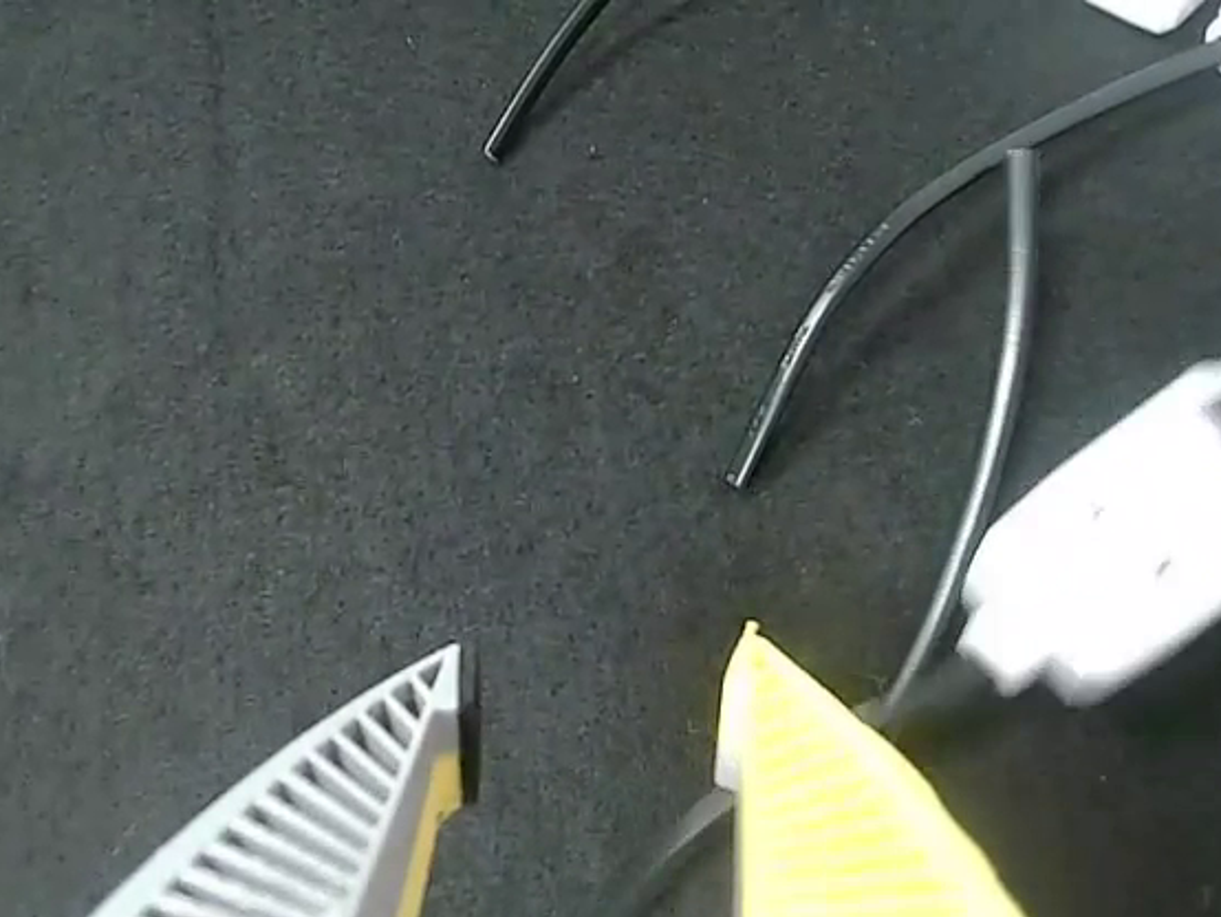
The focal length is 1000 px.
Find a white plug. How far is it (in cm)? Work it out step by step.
Position in the image: (1105, 572)
Endpoints: (1073, 459), (1200, 628)
Apparent span = √((1200 - 1073)² + (628 - 459)²) = 211 px
Actual span ≈ 3.1 cm
Depth = focal length · actual span / apparent span = 1000 · 3.1 / 211 = 14.7 cm
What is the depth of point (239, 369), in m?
0.221
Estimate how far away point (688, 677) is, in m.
0.175
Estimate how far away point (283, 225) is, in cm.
23.4
